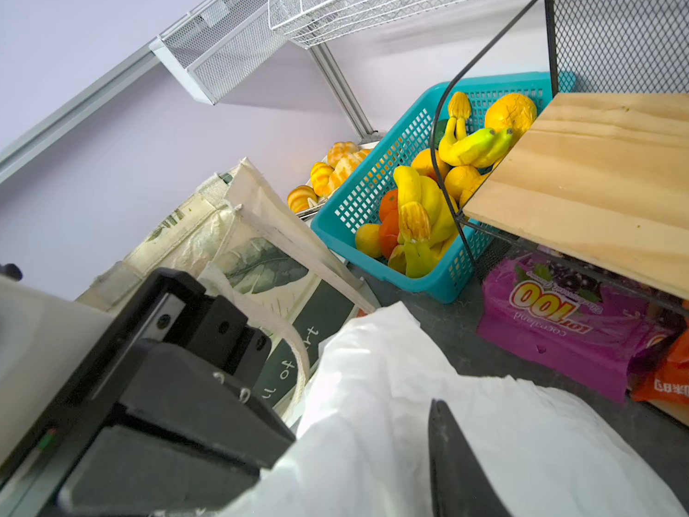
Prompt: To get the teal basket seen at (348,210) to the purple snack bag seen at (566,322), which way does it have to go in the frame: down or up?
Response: Down.

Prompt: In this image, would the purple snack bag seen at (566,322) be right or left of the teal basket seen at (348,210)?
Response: Right.

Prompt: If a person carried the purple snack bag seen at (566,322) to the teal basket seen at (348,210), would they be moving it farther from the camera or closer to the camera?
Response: Farther.

